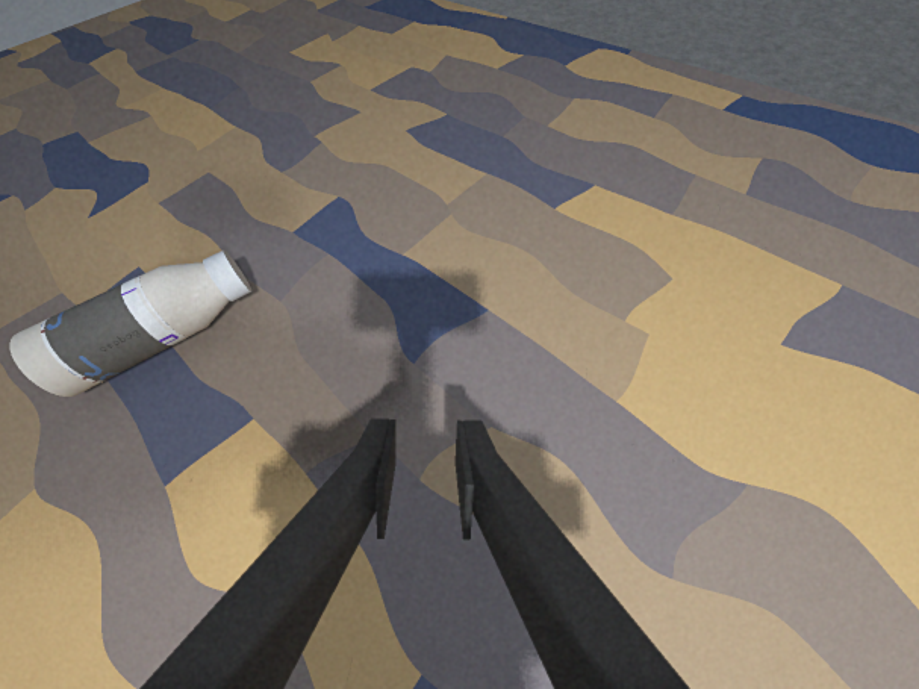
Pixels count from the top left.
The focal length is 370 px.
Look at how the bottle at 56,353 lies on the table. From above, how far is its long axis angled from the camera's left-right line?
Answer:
36°
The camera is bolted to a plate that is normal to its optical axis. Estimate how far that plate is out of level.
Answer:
29°
